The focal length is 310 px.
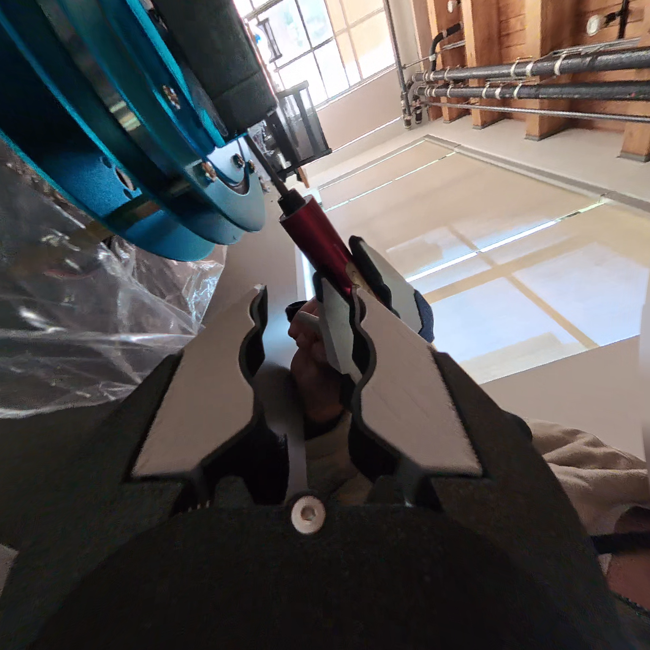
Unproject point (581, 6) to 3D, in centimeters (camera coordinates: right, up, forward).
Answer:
(220.9, 276.1, 266.0)

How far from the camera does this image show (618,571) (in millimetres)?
255

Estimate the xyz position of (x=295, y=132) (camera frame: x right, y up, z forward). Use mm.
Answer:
(-200, 1298, 2019)

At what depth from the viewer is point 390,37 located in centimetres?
473.8

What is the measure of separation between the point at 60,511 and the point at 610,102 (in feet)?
13.504

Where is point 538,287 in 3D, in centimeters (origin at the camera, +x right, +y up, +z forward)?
(137.0, 24.9, 201.7)

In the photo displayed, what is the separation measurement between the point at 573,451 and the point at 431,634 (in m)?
0.373

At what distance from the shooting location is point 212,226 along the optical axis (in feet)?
0.353

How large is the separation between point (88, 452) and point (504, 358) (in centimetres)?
202.3

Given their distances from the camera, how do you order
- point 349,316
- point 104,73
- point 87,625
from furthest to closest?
1. point 349,316
2. point 104,73
3. point 87,625

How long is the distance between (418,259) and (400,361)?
2880 millimetres

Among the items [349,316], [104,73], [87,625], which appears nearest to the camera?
[87,625]

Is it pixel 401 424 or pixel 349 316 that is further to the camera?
pixel 349 316

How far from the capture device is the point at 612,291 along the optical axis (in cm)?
178.0

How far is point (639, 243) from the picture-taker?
1933mm

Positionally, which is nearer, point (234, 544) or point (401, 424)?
point (234, 544)

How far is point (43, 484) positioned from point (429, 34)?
21.963 feet

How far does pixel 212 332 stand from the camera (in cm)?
10.0

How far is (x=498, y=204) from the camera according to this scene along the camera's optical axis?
2858 mm

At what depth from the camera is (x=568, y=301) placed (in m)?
1.860

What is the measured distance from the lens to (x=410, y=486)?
2.62 inches

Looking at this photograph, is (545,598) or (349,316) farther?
(349,316)

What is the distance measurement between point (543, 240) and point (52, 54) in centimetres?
284.2
